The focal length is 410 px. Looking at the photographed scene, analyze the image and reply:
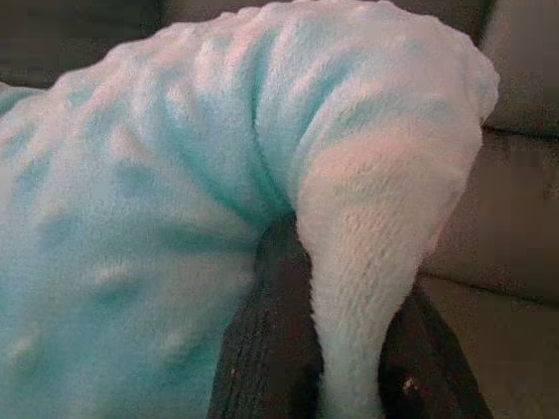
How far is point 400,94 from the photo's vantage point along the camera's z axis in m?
0.078

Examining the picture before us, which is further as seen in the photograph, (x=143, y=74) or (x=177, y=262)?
(x=143, y=74)

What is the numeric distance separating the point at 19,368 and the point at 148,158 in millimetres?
50

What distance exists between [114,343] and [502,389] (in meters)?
0.551

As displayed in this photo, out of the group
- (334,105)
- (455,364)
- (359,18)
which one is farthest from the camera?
(359,18)

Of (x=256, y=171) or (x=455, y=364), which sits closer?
(x=455, y=364)

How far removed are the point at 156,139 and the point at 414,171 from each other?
63 millimetres

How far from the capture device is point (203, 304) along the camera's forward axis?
0.086 meters

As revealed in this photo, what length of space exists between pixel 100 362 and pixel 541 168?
2.237 feet

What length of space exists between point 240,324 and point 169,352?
2.2 centimetres

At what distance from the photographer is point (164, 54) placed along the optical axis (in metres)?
0.121

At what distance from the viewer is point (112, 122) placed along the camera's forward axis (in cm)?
10.4

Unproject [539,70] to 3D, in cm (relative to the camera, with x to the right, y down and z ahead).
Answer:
(36.0, -19.3, 55.2)

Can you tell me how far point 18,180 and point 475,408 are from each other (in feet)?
0.344

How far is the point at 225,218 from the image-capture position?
98mm

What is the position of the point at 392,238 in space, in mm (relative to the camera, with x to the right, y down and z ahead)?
(17, 4, 61)

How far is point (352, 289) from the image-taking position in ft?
0.197

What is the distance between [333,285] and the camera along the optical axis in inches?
2.43

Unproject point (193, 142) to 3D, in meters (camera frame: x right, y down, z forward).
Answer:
(-0.021, -0.016, 0.100)

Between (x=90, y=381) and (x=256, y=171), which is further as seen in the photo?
(x=256, y=171)

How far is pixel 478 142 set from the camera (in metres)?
0.088

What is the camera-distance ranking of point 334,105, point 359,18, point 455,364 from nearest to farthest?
1. point 455,364
2. point 334,105
3. point 359,18

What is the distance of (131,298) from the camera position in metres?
0.083
